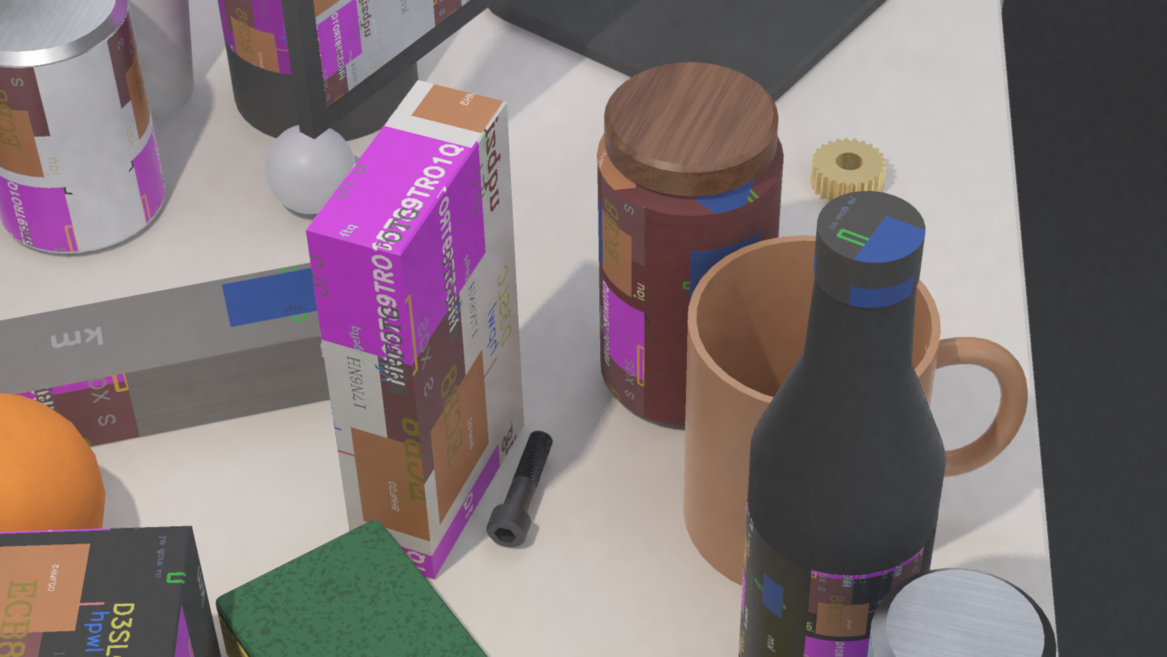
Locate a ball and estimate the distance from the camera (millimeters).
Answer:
(307, 168), 918 millimeters

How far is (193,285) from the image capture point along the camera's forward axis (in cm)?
85.8

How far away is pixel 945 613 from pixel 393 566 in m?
0.228

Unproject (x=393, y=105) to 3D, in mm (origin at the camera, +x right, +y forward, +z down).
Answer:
(-89, 986, -104)

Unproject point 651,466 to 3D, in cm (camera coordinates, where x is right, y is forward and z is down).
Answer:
(2.7, 83.5, 5.4)

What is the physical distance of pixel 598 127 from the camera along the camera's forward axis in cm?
98.7

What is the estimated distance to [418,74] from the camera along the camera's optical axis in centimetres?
101.7

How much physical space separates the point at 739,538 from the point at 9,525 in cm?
26.0

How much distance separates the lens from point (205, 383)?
0.839 m

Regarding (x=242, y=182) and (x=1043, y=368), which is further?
(x=1043, y=368)

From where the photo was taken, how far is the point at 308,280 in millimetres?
859

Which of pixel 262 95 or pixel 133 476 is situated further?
pixel 262 95

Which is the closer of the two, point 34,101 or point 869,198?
point 869,198

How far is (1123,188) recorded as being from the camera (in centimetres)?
225.9

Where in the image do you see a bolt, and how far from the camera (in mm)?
(520, 494), 809 mm

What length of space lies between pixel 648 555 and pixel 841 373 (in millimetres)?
213

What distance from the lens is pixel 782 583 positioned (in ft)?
2.170

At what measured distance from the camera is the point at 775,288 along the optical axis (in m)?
0.791

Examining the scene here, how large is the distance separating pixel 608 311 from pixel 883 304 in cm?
24.9
